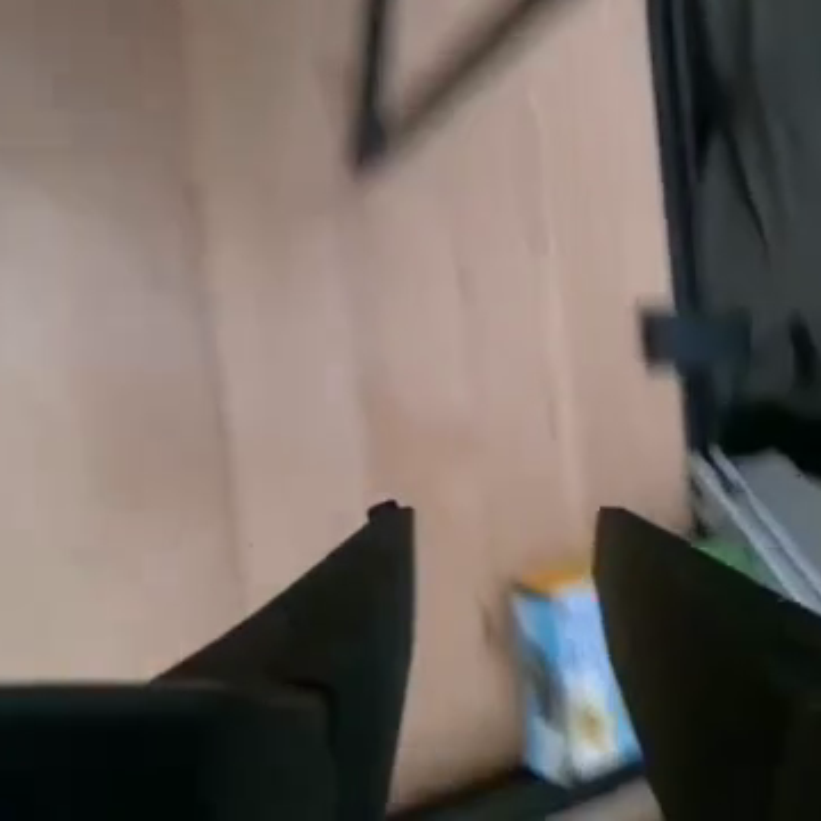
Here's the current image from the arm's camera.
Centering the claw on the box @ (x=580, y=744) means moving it 4 centimetres to the right and 17 centimetres down.
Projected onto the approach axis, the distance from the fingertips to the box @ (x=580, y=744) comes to 13 centimetres.
